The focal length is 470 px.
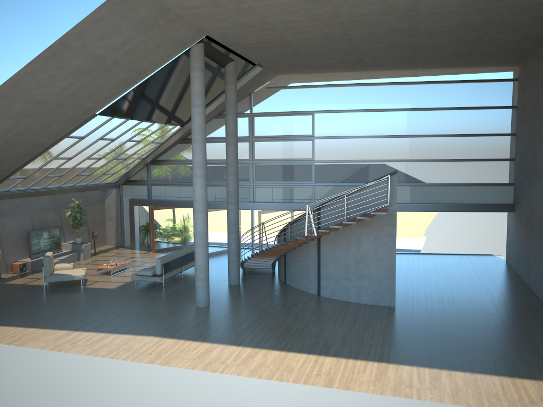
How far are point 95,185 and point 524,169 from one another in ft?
52.5

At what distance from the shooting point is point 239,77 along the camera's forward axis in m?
15.8

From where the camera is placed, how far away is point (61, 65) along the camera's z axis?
32.8 ft

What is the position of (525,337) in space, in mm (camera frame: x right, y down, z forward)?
(5548, 2939, 10282)

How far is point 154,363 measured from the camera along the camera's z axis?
360 inches

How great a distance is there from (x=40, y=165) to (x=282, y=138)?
849 centimetres

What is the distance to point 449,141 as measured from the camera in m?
17.2

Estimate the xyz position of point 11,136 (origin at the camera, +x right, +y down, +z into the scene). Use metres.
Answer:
(-6.58, -1.70, 11.92)

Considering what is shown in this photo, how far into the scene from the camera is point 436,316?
11752 millimetres

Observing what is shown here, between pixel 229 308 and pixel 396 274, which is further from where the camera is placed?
pixel 396 274

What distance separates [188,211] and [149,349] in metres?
11.8

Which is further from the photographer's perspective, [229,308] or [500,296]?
[500,296]

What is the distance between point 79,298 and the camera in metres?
13.6

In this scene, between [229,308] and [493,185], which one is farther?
[493,185]

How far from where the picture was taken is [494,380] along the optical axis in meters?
8.33

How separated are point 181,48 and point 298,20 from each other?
312cm

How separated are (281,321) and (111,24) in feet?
25.0

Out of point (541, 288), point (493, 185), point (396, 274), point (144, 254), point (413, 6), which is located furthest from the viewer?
point (144, 254)

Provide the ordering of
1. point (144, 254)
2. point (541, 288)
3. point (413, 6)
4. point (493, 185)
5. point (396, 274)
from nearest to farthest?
point (413, 6) < point (541, 288) < point (396, 274) < point (493, 185) < point (144, 254)

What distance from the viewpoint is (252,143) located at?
18476 mm

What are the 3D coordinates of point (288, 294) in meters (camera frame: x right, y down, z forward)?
(0.49, 2.66, 13.78)

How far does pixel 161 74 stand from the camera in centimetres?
1273

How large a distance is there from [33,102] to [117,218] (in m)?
11.3
